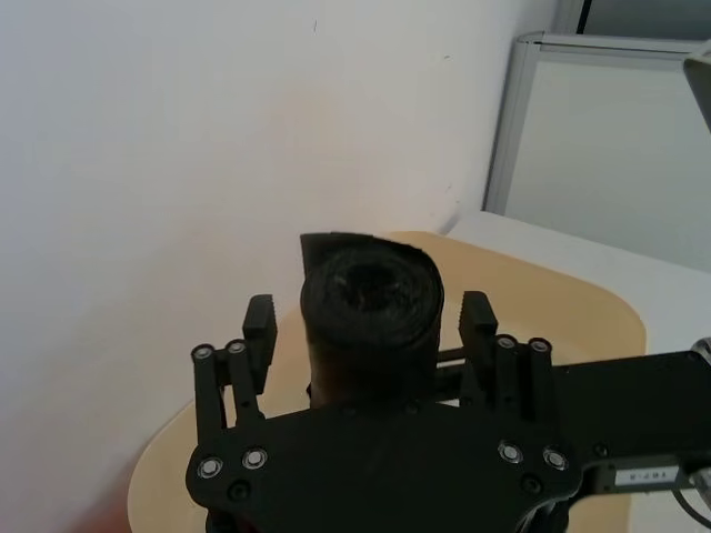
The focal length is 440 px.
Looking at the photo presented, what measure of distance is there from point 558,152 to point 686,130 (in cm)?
15.2

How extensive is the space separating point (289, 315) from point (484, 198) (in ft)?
1.56

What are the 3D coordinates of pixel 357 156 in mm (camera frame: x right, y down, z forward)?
(2, -94, 367)

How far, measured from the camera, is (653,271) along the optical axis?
0.56 metres

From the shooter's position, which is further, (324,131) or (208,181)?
(324,131)

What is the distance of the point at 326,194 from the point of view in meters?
0.35

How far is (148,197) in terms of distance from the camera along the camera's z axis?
0.22 meters

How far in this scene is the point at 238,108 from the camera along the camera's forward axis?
24.7cm

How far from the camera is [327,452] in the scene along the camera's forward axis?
0.390 ft

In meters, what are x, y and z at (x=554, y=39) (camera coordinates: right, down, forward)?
(0.264, -0.302, 0.571)

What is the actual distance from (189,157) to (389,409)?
0.17 metres

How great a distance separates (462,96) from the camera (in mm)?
506

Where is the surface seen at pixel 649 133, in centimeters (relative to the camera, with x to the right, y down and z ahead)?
(39.4, -18.0, 57.9)

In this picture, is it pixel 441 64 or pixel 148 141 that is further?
pixel 441 64

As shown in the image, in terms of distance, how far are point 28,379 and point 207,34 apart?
0.602 feet

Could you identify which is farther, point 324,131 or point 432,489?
point 324,131

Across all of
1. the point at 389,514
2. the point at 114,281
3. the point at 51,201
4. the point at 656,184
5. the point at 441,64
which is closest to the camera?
the point at 389,514

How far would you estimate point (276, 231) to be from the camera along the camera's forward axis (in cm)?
31.5

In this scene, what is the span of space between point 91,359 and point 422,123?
359mm

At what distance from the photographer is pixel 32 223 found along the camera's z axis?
0.18m

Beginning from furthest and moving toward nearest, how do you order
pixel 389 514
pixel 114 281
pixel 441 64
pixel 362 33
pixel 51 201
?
pixel 441 64
pixel 362 33
pixel 114 281
pixel 51 201
pixel 389 514

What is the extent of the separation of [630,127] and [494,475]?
0.63m

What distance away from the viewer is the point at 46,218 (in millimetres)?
182
